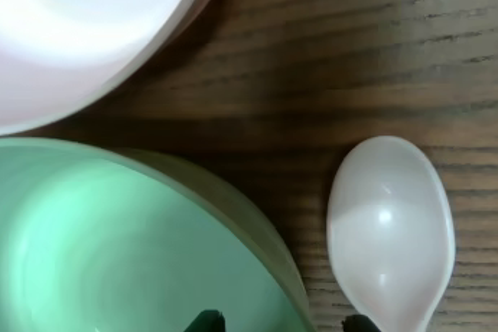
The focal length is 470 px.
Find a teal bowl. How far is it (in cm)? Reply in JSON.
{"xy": [33, 259], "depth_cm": 14.2}
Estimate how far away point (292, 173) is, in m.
0.132
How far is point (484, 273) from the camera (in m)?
0.130
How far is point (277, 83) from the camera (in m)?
0.127
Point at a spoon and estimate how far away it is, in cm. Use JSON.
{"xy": [390, 215], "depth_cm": 12.5}
